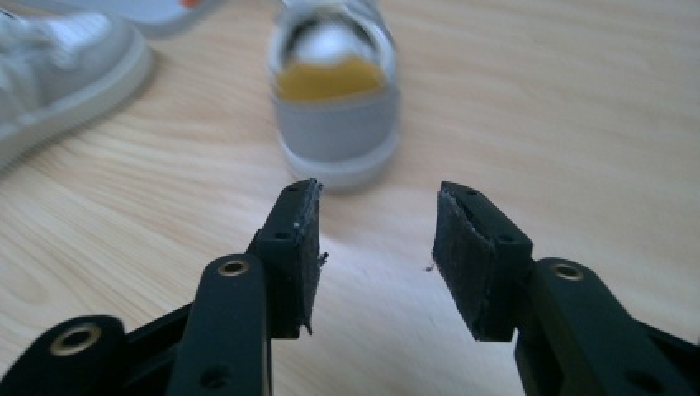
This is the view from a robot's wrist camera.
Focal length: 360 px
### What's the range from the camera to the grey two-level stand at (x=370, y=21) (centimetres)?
not visible

